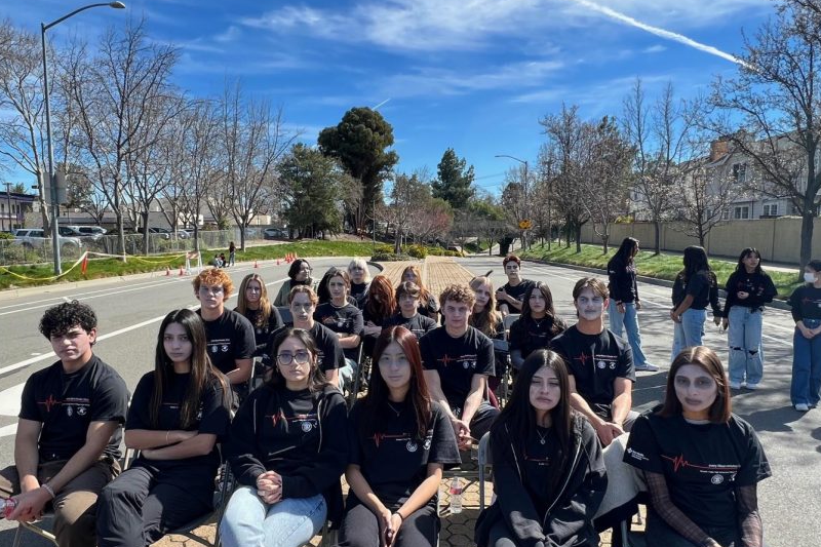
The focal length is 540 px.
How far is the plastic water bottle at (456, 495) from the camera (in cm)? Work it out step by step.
Endpoints: (455, 476), (455, 513)
Actual size ≈ 28.5 cm
Size in the image = 513 − 476 = 37 px
Depth = focal length × actual size ÷ size in the image = 540 × 28.5 ÷ 37 = 415.9 cm
